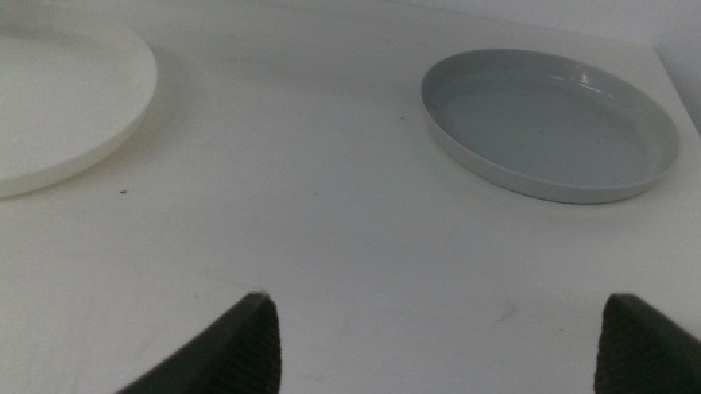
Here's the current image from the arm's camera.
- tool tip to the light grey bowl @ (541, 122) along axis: 33.9cm
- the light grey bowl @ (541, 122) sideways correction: 9.0cm to the right
